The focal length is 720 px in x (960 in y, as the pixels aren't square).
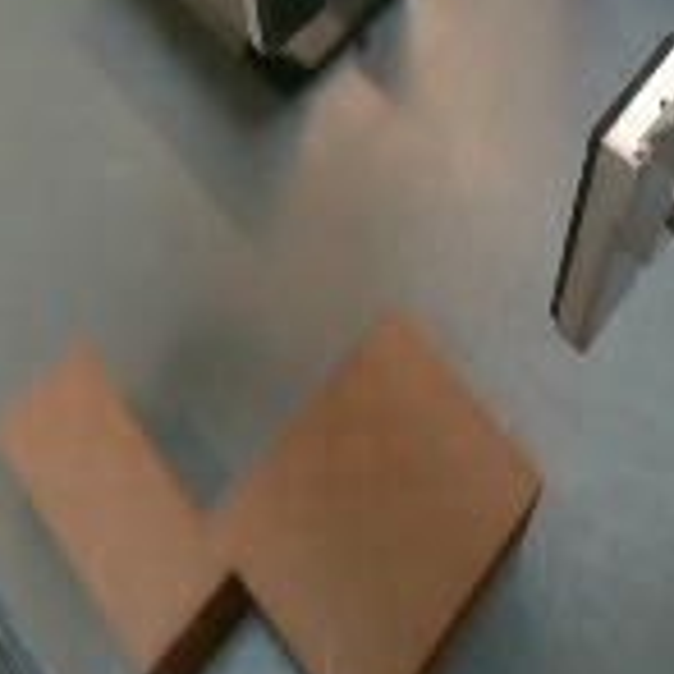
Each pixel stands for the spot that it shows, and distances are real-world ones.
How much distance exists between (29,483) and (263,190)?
0.374 feet

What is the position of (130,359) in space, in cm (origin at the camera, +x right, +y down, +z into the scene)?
(-7.0, 0.6, 24.9)

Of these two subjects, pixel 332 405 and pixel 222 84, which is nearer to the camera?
pixel 332 405

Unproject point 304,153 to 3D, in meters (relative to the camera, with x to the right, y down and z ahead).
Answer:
(-0.012, -0.053, 0.276)

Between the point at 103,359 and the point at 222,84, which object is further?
the point at 222,84

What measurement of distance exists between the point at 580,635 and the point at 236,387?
0.122 m

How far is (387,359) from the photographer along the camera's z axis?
8.17 inches

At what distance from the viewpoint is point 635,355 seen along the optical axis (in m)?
0.235

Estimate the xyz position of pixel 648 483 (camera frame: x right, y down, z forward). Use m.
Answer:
(0.098, 0.034, 0.219)

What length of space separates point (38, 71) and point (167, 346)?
4.74 inches

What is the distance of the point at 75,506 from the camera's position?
199mm

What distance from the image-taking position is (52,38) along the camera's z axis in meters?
0.309

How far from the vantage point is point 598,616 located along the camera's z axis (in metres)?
0.206

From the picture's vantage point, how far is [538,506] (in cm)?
21.9

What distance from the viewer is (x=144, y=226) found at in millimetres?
269

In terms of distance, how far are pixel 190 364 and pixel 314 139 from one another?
0.083 meters

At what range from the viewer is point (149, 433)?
0.783ft

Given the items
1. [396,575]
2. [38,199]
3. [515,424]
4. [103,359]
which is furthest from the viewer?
[38,199]

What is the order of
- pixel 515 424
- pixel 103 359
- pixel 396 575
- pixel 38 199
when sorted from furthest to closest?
1. pixel 38 199
2. pixel 103 359
3. pixel 515 424
4. pixel 396 575

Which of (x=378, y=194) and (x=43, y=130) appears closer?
(x=378, y=194)

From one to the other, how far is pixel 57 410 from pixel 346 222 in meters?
0.109

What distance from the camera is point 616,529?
215mm

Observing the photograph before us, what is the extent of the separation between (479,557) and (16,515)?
14.5cm
